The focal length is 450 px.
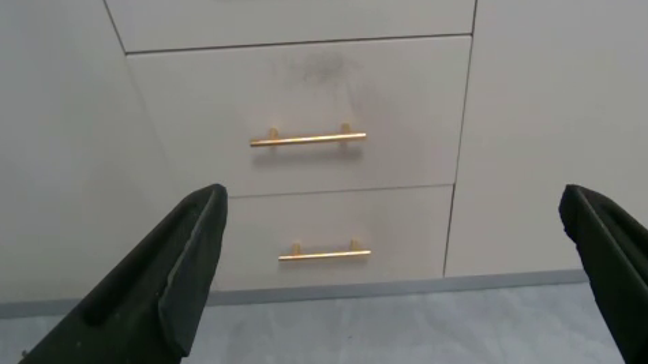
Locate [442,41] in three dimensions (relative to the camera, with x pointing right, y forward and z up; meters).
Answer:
(0.148, 0.553, 0.174)

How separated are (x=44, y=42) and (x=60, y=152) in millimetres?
164

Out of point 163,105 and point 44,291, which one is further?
point 44,291

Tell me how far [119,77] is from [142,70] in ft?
0.101

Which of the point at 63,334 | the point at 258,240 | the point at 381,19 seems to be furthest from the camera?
the point at 258,240

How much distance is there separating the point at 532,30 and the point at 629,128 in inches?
9.51

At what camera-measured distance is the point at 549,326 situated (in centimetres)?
79.4

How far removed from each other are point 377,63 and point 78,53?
35.8 cm

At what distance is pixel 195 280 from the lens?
105 mm

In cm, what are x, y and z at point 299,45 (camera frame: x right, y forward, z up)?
(-2.8, 55.8, 16.6)

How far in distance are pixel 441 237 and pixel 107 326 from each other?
0.749m

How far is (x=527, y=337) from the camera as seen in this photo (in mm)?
784

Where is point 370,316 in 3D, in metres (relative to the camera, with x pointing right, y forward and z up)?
(0.090, 0.841, -0.260)

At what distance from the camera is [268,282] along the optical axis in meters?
0.864

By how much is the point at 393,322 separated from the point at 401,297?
0.057 meters

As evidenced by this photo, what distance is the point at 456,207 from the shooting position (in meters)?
0.736

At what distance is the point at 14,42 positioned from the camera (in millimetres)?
557

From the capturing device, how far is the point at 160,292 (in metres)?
0.091

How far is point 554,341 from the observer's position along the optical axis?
0.776m

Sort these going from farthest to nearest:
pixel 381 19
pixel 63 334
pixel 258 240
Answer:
pixel 258 240
pixel 381 19
pixel 63 334

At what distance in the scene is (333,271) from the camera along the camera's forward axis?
849 mm

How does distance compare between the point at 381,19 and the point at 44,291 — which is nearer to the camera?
the point at 381,19
